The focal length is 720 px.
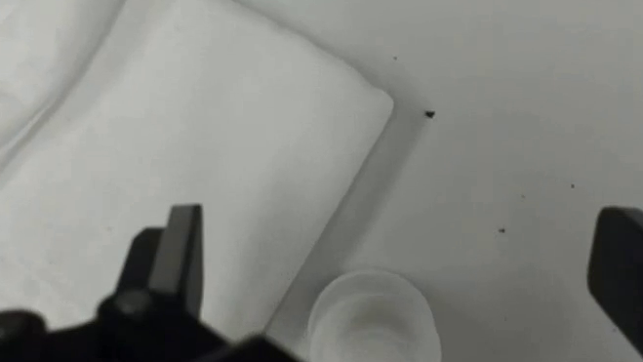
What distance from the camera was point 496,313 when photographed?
0.875ft

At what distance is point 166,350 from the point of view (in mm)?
106

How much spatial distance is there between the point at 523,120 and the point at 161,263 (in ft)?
0.578

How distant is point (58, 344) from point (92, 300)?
0.139 meters

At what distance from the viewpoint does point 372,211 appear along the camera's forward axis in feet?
0.884

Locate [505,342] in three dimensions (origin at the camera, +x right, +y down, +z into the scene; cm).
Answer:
(6.5, 5.8, 26.6)

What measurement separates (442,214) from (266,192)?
0.067 meters

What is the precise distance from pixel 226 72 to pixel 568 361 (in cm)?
15.9

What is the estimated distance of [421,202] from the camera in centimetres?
26.9

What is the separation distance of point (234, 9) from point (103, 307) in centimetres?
16.1

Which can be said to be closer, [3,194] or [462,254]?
[3,194]

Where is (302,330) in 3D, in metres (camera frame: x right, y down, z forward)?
(-0.007, 0.055, 0.269)

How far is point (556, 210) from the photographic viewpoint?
26.8 cm

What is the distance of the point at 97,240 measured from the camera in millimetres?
245

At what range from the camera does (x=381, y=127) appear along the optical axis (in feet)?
0.841

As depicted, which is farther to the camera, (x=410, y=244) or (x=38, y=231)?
(x=410, y=244)

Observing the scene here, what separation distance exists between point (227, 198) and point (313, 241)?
3.4 cm

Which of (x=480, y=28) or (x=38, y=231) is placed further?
(x=480, y=28)

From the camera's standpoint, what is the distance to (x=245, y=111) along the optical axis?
249mm

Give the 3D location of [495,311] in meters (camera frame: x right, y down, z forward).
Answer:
(0.062, 0.047, 0.267)

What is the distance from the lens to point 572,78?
10.63 inches
